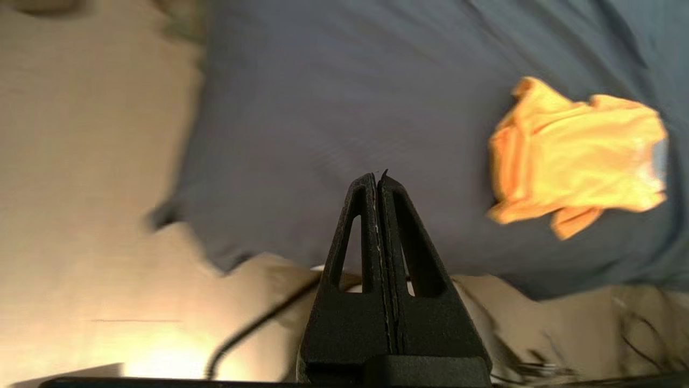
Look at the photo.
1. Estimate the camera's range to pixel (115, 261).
844 millimetres
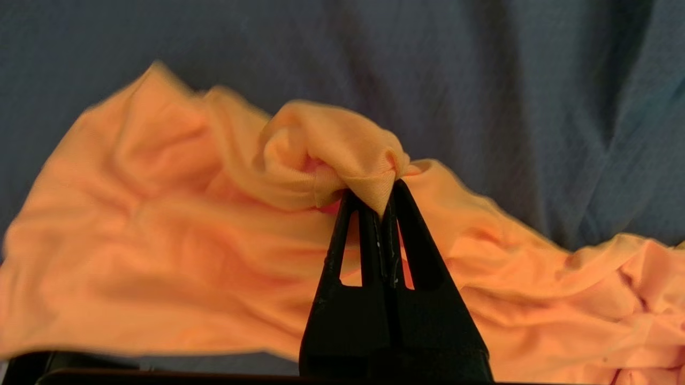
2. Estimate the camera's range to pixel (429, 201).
182 millimetres
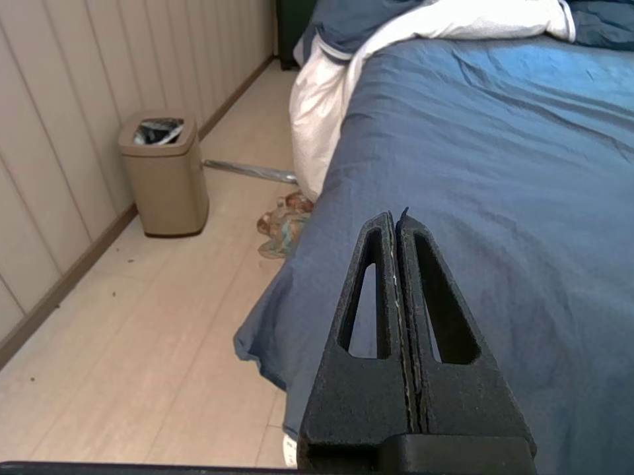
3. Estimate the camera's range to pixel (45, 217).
965 millimetres
